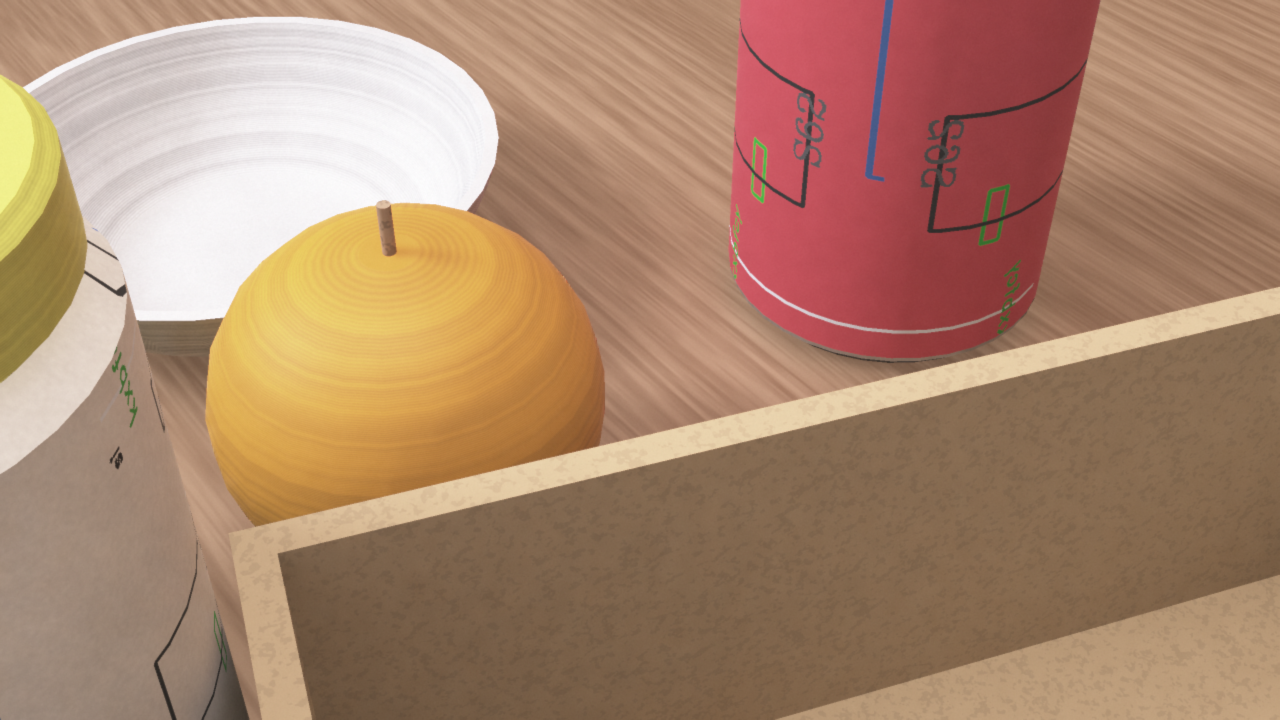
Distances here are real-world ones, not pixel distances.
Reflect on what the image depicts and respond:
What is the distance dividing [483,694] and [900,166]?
13.8cm

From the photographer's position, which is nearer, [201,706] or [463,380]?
[201,706]

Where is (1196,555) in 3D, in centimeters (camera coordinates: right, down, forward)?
(10.3, 3.6, 28.3)

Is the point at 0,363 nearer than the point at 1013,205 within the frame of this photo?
Yes

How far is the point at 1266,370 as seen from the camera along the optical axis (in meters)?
0.253

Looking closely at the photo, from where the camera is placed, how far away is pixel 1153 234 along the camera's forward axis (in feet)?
1.264

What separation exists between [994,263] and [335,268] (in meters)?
0.144

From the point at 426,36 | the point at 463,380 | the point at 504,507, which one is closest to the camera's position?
the point at 504,507

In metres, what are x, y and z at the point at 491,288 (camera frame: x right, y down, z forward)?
(-0.026, -0.012, 0.266)

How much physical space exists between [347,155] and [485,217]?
0.041 meters

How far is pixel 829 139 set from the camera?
0.311 metres

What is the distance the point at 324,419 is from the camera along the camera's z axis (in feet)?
0.834

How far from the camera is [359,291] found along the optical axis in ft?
0.856

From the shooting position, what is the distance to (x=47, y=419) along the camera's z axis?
147 mm

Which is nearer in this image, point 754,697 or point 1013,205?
point 754,697

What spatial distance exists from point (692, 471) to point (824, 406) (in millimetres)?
22

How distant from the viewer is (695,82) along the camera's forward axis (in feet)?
1.442

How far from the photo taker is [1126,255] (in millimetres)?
379

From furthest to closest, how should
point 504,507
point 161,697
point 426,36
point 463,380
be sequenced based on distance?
point 426,36
point 463,380
point 504,507
point 161,697

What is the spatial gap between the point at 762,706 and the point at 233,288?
16.9cm

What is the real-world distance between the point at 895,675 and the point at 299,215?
194 millimetres

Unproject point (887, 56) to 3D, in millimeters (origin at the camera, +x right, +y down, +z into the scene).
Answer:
(47, -58, 294)

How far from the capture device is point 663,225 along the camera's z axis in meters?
0.388
